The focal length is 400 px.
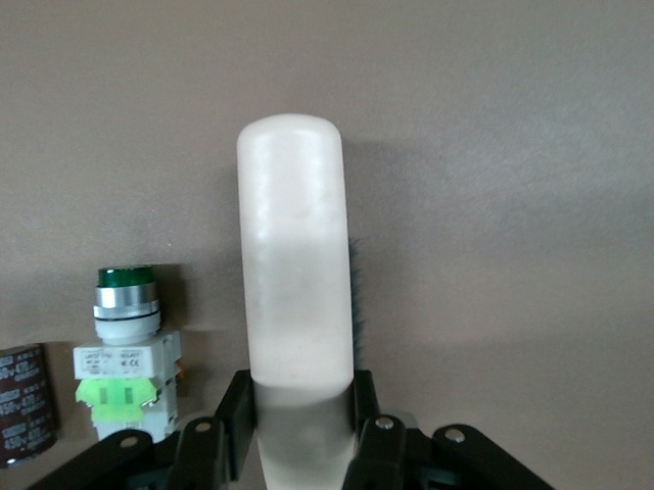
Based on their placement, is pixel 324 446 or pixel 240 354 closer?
pixel 324 446

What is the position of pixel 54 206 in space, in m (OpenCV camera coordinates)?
(-0.139, -0.020, 0.198)

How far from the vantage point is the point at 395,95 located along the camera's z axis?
7.20 inches

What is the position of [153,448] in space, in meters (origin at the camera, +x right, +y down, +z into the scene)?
(-0.050, 0.057, 0.110)

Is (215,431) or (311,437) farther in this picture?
(311,437)

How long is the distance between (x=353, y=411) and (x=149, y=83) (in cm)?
17.7

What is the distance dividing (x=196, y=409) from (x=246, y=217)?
0.370 ft

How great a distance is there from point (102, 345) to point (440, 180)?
165 mm

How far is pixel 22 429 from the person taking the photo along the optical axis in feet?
0.618

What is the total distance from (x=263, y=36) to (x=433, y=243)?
0.416 feet

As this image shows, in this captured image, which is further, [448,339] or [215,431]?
[448,339]

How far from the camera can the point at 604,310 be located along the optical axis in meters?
0.181

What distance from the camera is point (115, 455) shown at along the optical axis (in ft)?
0.332

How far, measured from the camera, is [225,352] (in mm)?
194

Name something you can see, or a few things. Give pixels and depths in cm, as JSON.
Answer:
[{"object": "beige brush", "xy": [296, 254], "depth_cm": 13.7}, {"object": "dark block", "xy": [22, 403], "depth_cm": 18.9}]

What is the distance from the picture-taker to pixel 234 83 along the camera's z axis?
0.618ft

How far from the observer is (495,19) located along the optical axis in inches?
7.00

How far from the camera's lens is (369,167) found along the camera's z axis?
185 millimetres
